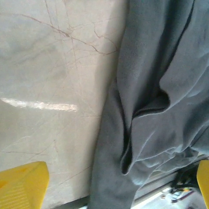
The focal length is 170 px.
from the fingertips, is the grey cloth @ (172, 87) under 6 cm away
no
